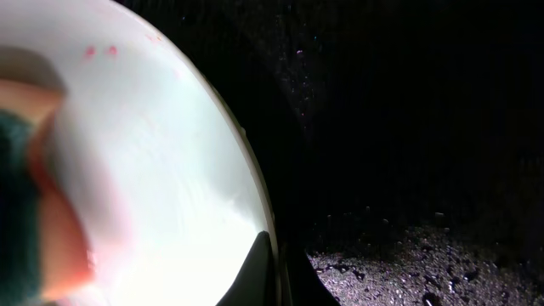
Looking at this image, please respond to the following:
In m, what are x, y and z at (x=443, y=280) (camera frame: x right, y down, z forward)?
(0.055, 0.041, 0.087)

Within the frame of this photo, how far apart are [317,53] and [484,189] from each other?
6.4cm

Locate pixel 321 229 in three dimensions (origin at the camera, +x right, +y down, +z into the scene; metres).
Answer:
(0.019, 0.028, 0.099)

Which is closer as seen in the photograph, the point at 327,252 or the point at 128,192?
the point at 327,252

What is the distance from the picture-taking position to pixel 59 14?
0.368 ft

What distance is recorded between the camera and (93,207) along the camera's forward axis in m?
0.134

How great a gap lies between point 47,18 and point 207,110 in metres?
0.082

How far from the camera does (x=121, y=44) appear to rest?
10.9cm

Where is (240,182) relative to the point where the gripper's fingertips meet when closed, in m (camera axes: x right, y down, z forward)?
(-0.011, -0.024, 0.008)

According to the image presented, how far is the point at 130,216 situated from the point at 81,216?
32mm

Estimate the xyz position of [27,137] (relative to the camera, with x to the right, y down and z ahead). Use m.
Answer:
(-0.117, -0.007, 0.132)

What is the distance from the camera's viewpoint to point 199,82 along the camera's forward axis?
0.101 metres

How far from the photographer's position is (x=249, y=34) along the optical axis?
9.5cm

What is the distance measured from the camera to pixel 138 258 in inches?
5.09

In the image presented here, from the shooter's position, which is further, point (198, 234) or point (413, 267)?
point (198, 234)

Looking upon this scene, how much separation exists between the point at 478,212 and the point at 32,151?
0.606 ft

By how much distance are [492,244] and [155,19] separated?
13.8 cm

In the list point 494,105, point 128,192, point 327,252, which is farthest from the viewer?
point 128,192

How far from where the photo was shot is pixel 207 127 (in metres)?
0.104

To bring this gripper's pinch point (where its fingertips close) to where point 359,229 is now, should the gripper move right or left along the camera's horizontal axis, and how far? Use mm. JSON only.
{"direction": "right", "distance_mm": 31}

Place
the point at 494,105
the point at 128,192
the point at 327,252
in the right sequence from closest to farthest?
the point at 494,105 < the point at 327,252 < the point at 128,192

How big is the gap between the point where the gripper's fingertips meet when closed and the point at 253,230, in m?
0.012

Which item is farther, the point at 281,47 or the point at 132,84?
the point at 132,84

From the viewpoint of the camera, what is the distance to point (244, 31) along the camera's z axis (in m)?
0.095

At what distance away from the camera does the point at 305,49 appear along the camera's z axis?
8.9 centimetres

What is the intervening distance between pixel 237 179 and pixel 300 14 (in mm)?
60

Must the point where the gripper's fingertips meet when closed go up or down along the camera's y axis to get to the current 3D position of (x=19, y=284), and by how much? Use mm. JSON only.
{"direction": "down", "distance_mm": 30}
